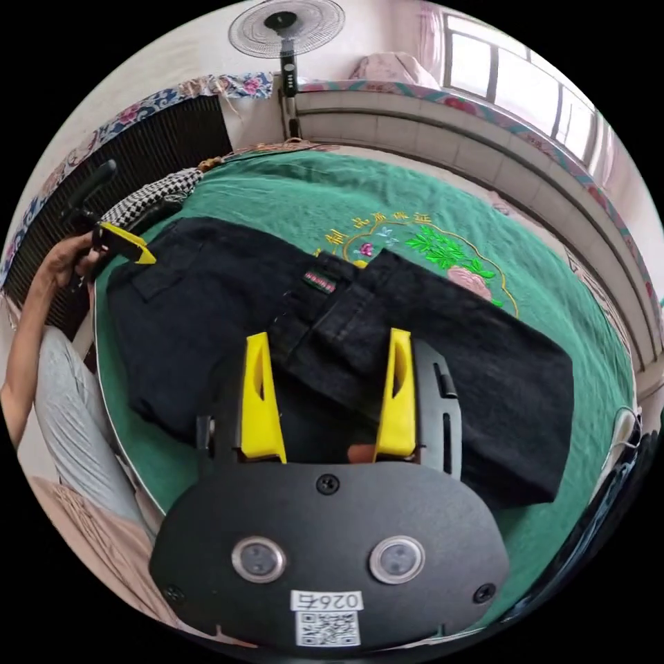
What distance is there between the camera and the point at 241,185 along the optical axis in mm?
542

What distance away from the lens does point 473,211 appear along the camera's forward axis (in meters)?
0.39

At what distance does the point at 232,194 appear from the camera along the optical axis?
504mm

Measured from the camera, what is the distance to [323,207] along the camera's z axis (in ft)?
1.34

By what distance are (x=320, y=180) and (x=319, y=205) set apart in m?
0.21

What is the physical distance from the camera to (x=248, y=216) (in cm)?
40.4

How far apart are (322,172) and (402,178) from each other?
0.26 m

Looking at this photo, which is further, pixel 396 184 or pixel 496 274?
pixel 396 184

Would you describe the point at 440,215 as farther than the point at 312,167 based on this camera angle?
No

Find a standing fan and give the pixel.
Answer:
(286,27)

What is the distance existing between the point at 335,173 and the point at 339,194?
0.16 metres

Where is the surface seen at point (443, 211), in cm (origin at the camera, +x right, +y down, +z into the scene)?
(27.4, -32.1, 38.9)

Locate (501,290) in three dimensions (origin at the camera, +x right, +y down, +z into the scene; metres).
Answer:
(0.315, -0.091, 0.284)

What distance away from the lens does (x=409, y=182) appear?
17.59 inches

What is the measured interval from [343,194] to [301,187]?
0.458 feet

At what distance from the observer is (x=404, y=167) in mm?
502

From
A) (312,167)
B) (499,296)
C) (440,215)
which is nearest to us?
(499,296)

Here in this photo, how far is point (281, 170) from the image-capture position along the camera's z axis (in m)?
0.57
